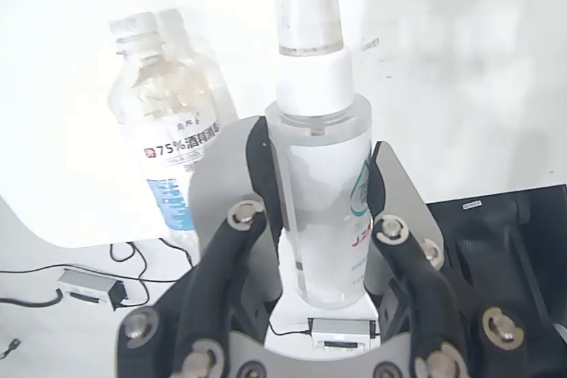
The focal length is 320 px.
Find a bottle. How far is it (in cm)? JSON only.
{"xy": [317, 119], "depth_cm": 10.4}
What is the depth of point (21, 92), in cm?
27.7
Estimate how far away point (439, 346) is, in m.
0.061
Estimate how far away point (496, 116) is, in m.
0.245
